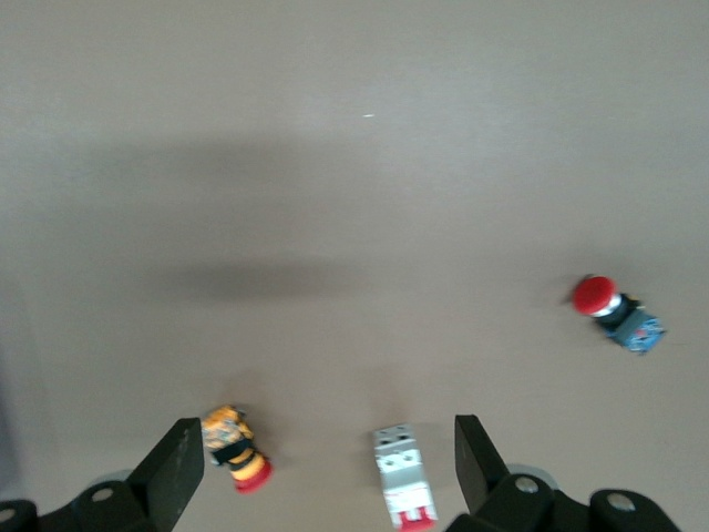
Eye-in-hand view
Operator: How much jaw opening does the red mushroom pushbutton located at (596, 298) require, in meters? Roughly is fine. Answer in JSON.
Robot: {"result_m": 0.04}
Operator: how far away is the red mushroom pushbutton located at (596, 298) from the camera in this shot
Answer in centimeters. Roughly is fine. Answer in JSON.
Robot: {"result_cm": 37}
